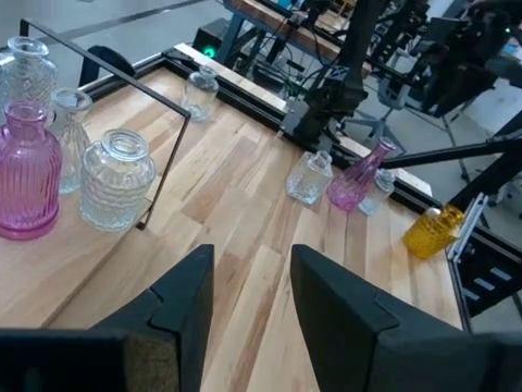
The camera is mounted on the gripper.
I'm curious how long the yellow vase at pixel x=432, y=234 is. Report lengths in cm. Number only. 11.3
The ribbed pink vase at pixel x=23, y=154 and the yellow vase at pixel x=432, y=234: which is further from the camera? yellow vase
